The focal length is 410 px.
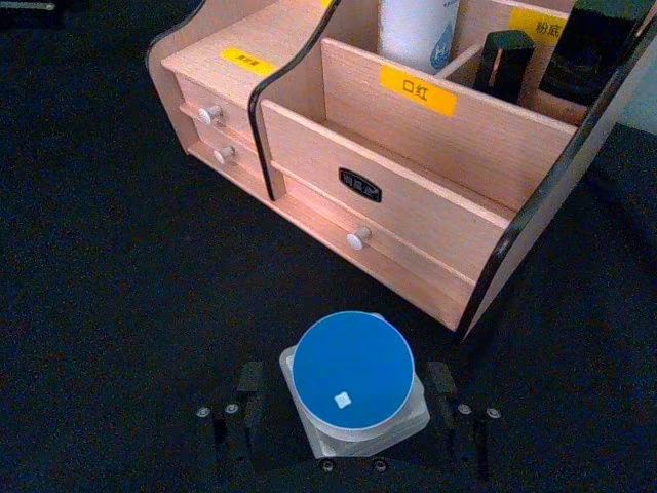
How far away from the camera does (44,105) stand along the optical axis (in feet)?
1.389

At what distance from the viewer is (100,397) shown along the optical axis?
0.232m

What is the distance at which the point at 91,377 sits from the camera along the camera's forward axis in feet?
0.788

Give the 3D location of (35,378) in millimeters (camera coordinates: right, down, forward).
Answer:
(-176, 80, 242)

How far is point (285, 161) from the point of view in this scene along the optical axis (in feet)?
0.871

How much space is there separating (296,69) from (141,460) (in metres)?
0.241

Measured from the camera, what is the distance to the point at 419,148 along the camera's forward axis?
0.837ft

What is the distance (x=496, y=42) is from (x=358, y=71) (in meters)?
0.080

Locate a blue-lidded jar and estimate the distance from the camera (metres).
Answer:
(354,368), 0.171 metres

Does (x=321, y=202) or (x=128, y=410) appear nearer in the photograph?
(x=128, y=410)

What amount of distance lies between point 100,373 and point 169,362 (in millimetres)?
42

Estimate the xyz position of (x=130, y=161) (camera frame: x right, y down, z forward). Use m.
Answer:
(-0.173, -0.075, 0.357)

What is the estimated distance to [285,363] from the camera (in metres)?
0.219

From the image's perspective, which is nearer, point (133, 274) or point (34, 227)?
point (133, 274)

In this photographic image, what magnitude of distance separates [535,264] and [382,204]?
12.0 cm

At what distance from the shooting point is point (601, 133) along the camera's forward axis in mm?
225

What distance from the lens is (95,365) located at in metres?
0.244

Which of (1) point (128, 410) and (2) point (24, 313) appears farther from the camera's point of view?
(2) point (24, 313)
